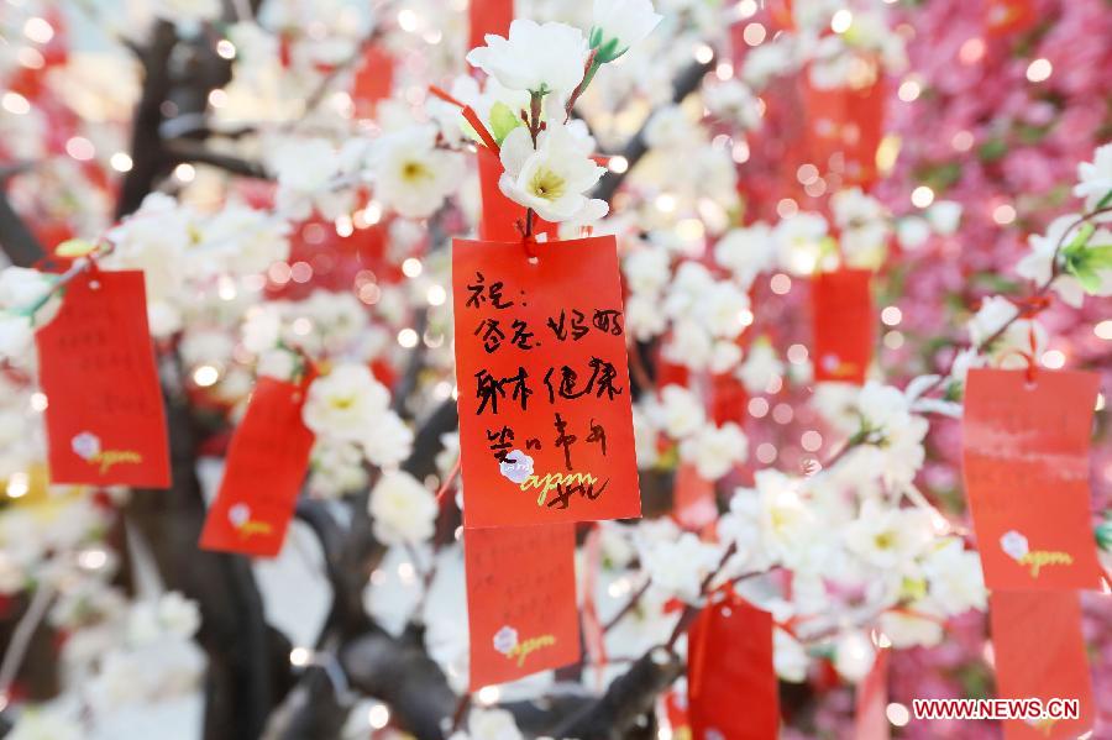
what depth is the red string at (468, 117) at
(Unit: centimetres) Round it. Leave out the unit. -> 28
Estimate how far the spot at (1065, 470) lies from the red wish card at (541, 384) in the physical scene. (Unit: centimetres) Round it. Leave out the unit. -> 26
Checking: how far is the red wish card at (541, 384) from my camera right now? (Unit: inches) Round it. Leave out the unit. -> 12
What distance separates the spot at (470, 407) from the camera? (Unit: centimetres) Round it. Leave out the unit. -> 29
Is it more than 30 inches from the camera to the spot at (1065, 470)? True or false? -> false
